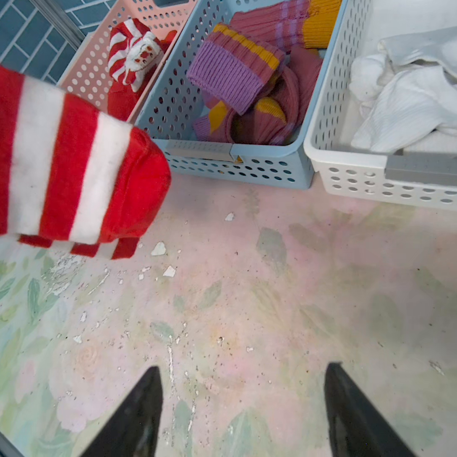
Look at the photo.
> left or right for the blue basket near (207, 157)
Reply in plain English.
The side of the gripper that the blue basket near (207, 157) is on is the left.
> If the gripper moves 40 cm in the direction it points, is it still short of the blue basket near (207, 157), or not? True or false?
false
